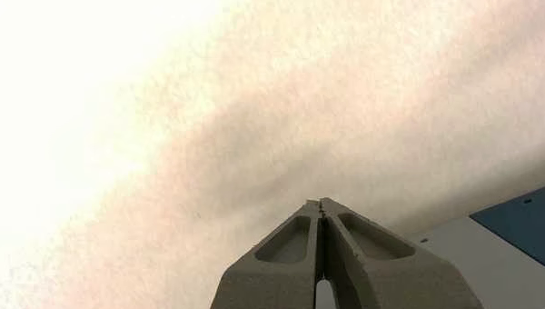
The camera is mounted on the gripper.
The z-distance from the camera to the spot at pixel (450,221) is 0.19 meters.
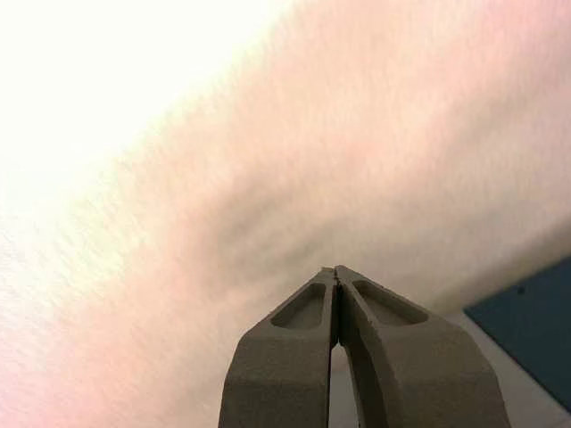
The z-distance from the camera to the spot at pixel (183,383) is 0.20 meters.
